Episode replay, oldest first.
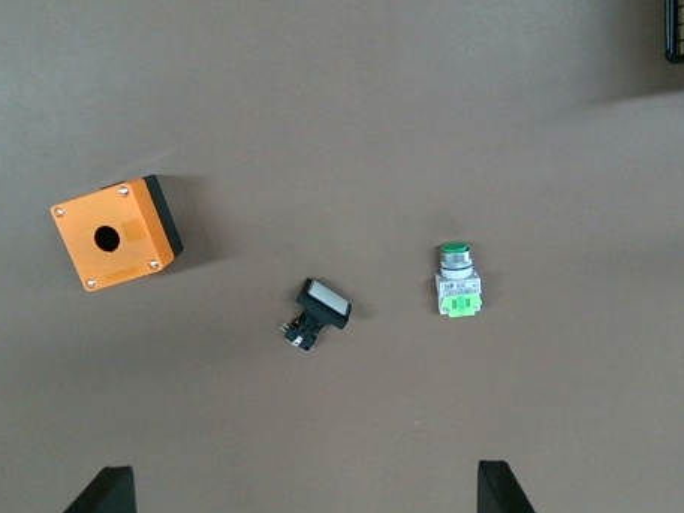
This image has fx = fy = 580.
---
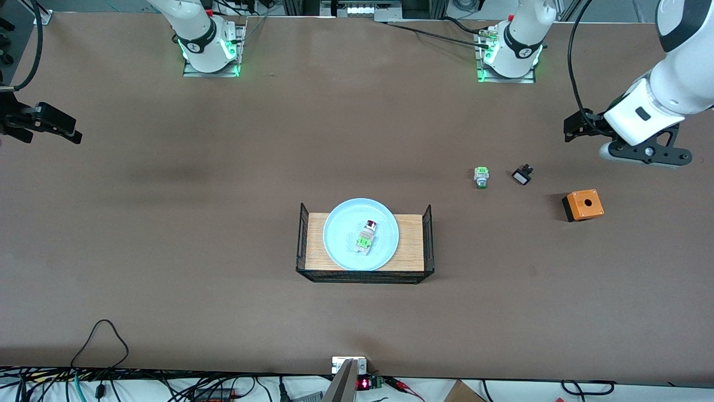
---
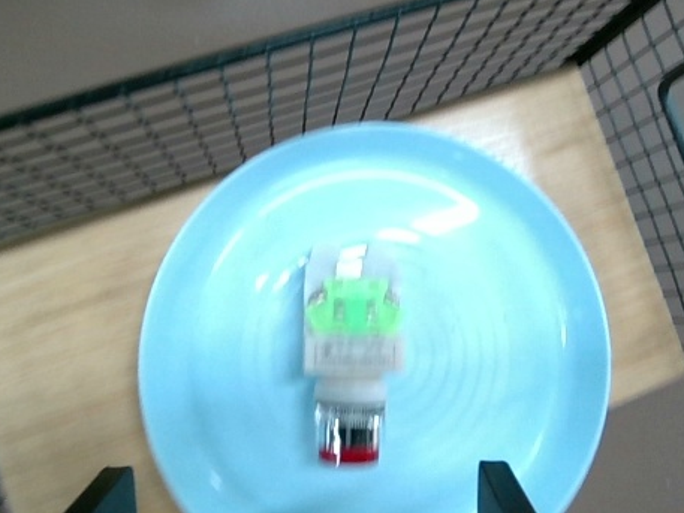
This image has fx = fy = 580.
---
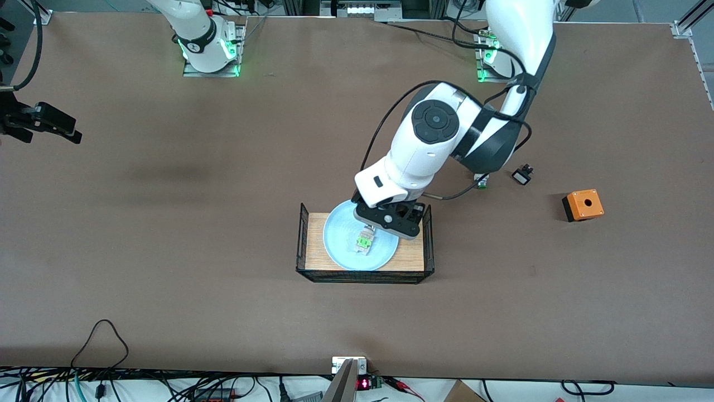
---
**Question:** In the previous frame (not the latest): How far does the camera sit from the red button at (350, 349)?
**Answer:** 21.4 cm.

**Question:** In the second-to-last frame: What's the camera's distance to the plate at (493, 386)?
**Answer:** 24.7 cm.

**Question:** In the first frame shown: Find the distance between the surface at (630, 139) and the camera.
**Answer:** 50.6 cm.

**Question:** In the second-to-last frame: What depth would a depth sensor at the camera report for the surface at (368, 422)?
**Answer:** 21.9 cm.

